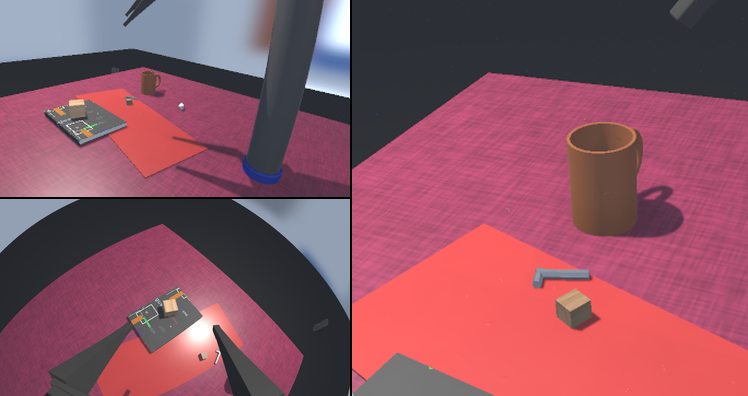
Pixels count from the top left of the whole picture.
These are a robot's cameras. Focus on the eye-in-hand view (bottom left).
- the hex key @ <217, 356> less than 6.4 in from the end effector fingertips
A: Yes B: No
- B
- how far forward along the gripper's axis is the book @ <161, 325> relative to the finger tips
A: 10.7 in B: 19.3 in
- A
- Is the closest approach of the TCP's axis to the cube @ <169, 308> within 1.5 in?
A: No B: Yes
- A
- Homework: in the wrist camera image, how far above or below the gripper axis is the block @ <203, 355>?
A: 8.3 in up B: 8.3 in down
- B
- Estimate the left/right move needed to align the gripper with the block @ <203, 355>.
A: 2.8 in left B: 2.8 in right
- B
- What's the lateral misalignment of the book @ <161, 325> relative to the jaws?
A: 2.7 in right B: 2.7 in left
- B
